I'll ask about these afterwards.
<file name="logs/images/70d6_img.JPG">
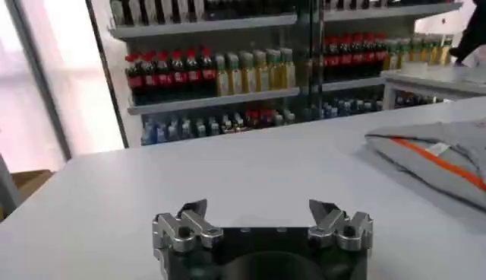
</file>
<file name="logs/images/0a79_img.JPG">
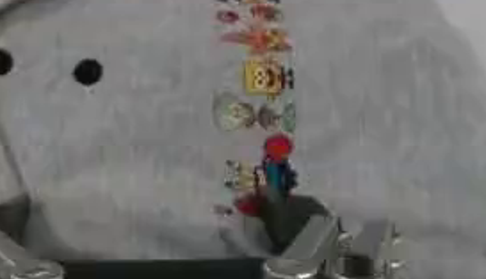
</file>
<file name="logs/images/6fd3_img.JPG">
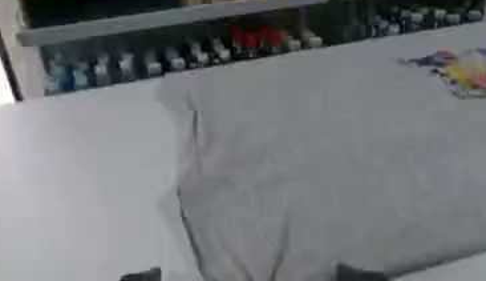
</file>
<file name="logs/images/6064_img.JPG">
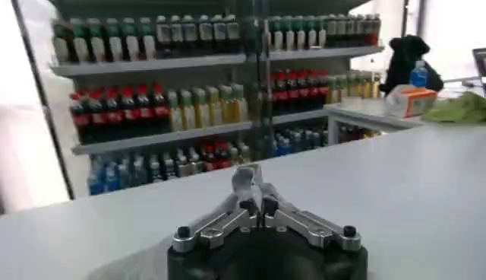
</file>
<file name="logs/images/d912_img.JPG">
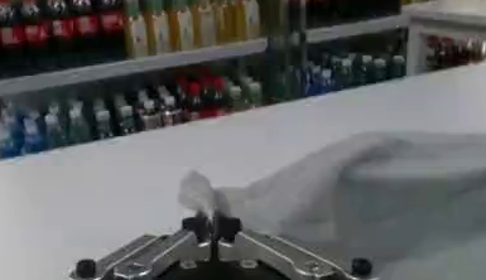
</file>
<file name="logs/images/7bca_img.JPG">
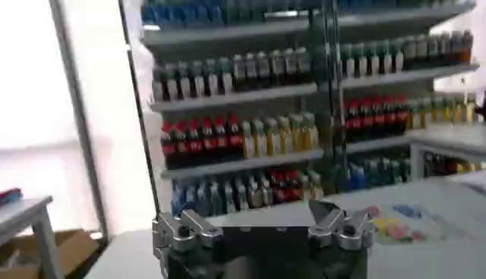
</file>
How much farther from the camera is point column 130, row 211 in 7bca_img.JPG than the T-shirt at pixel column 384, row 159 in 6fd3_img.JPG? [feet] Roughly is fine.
5
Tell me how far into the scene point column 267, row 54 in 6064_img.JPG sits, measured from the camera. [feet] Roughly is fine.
4
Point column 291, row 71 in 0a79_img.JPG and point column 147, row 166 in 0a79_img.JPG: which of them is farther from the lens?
point column 291, row 71 in 0a79_img.JPG
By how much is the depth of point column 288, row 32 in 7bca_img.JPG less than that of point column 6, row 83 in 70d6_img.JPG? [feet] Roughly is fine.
1
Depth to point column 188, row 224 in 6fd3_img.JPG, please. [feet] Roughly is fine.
1
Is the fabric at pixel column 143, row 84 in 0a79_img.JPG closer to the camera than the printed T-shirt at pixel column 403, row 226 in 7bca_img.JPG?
yes
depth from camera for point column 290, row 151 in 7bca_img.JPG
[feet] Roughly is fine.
5
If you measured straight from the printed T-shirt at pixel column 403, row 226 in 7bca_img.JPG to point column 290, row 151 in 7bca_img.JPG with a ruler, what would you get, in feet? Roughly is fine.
3
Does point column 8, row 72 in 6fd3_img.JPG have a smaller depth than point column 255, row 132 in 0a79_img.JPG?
no
